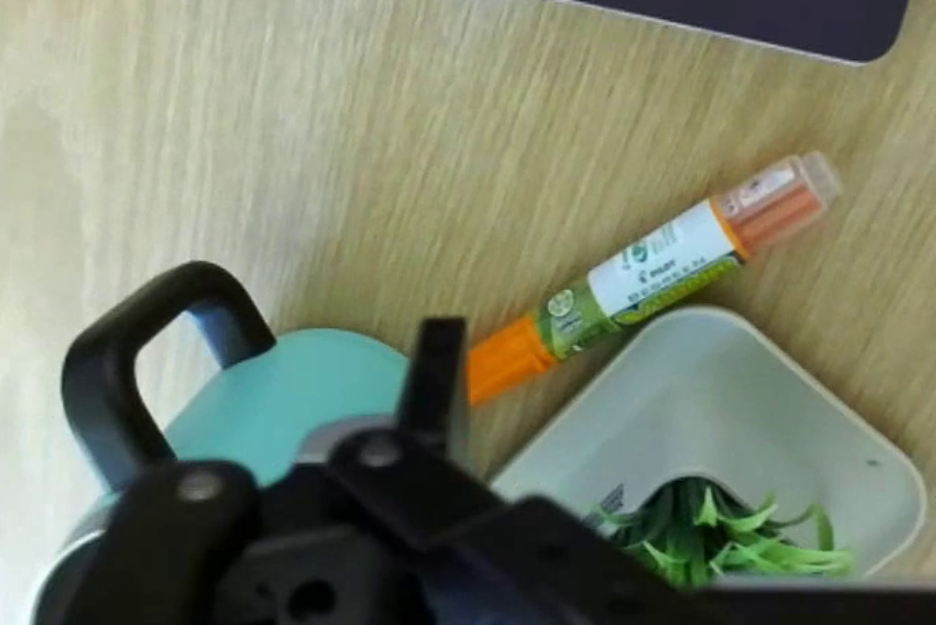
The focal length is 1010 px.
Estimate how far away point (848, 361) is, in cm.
31.6
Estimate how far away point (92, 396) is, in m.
0.242
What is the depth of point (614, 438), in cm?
32.4
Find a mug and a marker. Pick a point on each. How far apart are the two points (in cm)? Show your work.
Mug: at (305, 386), depth: about 29.2 cm
Marker: at (659, 268), depth: about 29.8 cm
Offset across the image: about 10.9 cm
Depth offset = 29.8 - 29.2 = 0.6 cm
Straight-line distance = sqrt(offset across the image^2 + depth offset^2) = sqrt(10.9^2 + 0.6^2) = 10.9 cm
